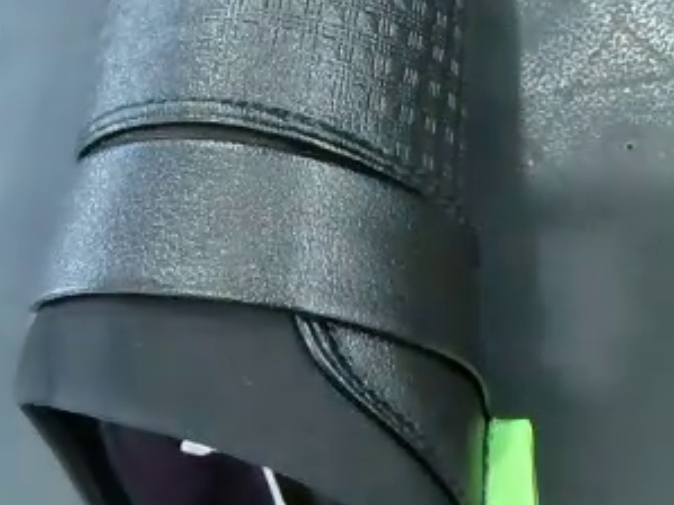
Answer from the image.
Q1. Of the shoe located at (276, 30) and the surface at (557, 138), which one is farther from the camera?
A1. The surface at (557, 138), it's more distant.

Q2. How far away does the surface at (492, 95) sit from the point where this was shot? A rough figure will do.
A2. The surface at (492, 95) sits about 20 cm away.

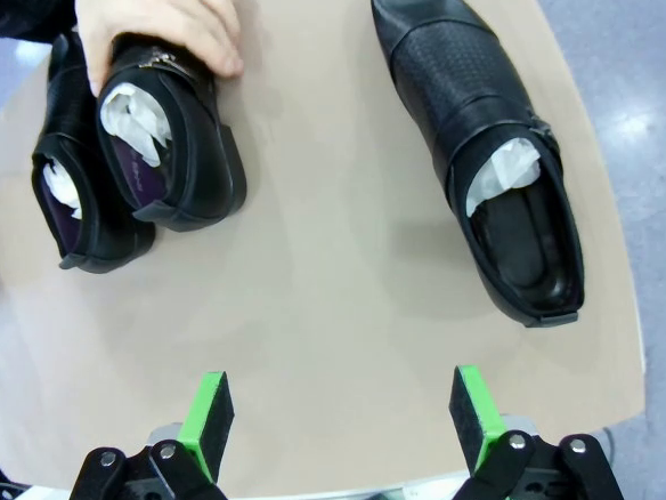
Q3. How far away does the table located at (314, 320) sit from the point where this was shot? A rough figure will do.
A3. The table located at (314, 320) sits about 36 cm away.

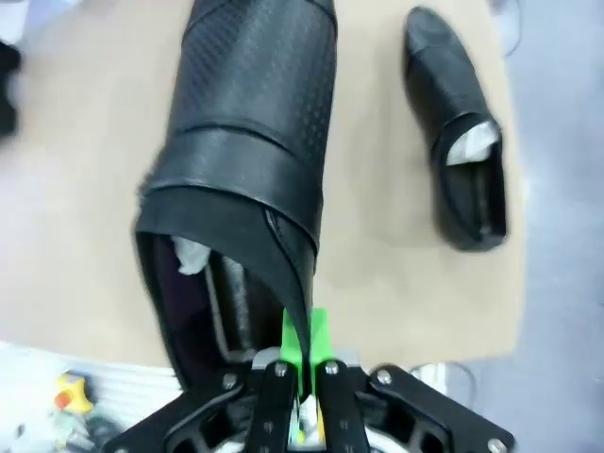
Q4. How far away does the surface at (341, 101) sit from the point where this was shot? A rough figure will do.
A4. The surface at (341, 101) sits about 36 cm away.

